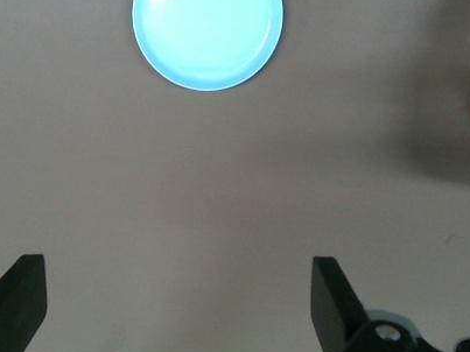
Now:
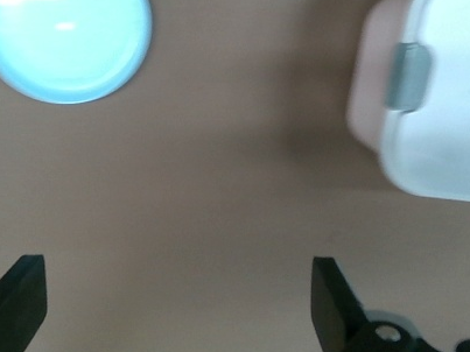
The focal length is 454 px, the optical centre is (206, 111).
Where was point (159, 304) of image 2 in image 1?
[271, 286]
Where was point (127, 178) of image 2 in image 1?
[251, 164]
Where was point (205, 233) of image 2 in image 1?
[321, 223]
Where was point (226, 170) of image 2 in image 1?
[347, 164]
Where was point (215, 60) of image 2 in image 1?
[343, 55]
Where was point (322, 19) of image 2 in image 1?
[457, 18]
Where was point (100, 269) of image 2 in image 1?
[220, 246]
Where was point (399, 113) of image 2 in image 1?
out of view
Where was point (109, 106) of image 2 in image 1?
[239, 95]
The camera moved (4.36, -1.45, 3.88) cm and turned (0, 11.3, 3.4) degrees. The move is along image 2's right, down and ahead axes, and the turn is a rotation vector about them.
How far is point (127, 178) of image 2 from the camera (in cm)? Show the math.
In image 1: (251, 164)
Lens distortion: small
Without the rotation = (251, 164) rotated by (0, -11.3, -3.4) degrees = (164, 164)
Shift in x = 164 − 127 = 37 px
Pixels from centre = 164 − 206 = -42 px
Depth = (focal length × move right − pixels from centre × move ahead) / shift = (454 × 4.36 − (-42) × 3.88) / 37 = (1979.44 − (-162.96)) / 37 = 2142.4 / 37 = 57.9 cm
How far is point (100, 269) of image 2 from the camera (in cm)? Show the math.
In image 1: (220, 246)
Lens distortion: small
Without the rotation = (220, 246) rotated by (0, -11.3, -3.4) degrees = (138, 249)
Shift in x = 138 − 100 = 38 px
Pixels from centre = 138 − 206 = -68 px
Depth = (focal length × move right − pixels from centre × move ahead) / shift = (454 × 4.36 − (-68) × 3.88) / 38 = (1979.44 − (-263.84)) / 38 = 2243.28 / 38 = 59.0 cm
